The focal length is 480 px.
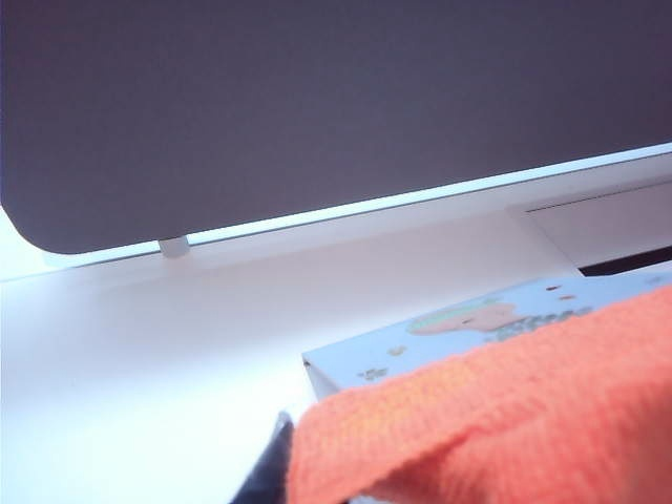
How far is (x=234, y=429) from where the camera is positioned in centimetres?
29.7

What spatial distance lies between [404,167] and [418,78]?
0.263 feet

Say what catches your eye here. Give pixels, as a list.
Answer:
- pale blue printed panel (420,353)
- cloth (503,420)

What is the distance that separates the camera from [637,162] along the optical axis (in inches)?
19.49

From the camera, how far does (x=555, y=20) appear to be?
35.8cm

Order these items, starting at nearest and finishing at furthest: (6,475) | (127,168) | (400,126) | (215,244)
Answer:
(6,475)
(127,168)
(400,126)
(215,244)

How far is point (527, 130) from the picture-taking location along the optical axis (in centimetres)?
42.6

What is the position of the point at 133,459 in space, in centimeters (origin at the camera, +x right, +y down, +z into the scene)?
(-12.5, 12.2, 28.4)

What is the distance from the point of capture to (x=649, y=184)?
0.471m

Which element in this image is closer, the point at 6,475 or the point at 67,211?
the point at 6,475

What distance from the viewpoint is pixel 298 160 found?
38.0 centimetres

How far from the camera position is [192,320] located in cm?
36.0

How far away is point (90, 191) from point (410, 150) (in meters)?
0.250

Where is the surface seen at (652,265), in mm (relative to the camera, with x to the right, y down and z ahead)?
(251, 10, 391)

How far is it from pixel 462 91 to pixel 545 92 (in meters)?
0.079

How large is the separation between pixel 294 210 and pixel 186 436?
20.1 centimetres

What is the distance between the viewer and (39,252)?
417 millimetres

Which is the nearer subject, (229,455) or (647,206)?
(229,455)
